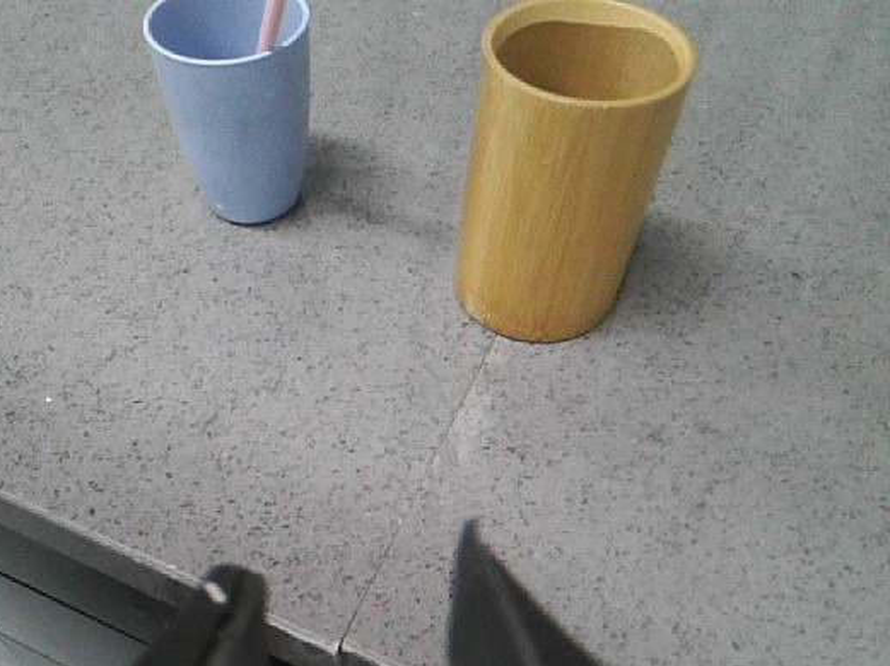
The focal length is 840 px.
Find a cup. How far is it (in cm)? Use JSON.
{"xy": [234, 101], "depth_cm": 39.1}
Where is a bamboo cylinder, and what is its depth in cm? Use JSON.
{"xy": [585, 81], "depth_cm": 37.4}
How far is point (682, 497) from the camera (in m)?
0.355
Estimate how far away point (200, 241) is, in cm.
46.2
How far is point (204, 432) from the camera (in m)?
0.383
